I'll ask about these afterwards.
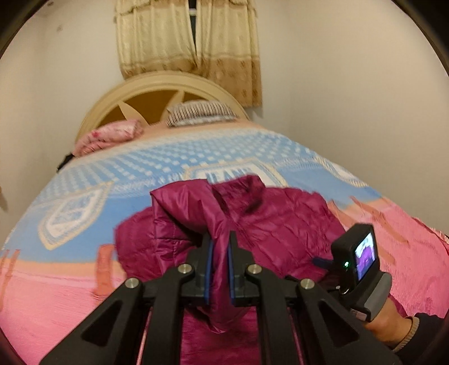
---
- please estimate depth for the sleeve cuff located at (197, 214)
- ~112 mm
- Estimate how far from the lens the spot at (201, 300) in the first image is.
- ~60 mm
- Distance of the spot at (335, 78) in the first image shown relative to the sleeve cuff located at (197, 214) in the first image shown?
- ~1702 mm
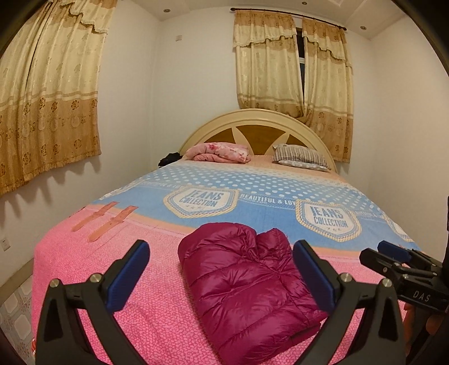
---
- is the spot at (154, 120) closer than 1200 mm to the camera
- no
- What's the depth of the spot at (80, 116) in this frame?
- ~955 mm
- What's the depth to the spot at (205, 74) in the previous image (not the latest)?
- ~1416 mm
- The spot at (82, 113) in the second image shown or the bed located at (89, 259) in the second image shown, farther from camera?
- the spot at (82, 113) in the second image shown
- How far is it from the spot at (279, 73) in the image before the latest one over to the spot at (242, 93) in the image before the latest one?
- ~561 mm
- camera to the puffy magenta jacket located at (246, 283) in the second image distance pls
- ~262 mm
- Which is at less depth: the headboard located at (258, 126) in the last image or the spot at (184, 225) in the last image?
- the spot at (184, 225) in the last image
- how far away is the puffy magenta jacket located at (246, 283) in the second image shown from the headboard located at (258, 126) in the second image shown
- ~1760 mm
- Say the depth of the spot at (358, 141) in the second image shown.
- ~1528 mm
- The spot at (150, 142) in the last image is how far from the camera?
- ~2120 mm
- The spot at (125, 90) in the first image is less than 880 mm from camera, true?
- no
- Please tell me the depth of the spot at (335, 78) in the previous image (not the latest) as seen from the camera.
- ~1014 mm
